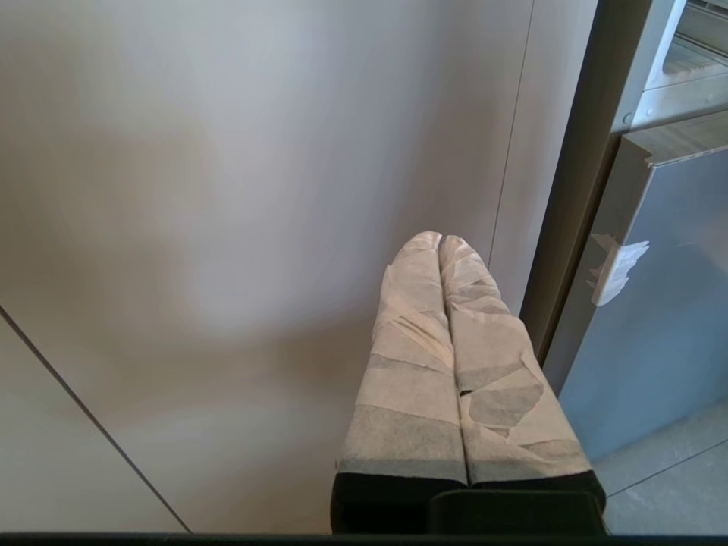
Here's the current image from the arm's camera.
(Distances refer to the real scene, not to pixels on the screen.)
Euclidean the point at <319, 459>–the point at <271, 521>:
17.5 centimeters
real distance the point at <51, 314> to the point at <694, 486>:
115.3 centimeters
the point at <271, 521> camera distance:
81.6 centimeters
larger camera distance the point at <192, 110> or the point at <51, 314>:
the point at <51, 314>
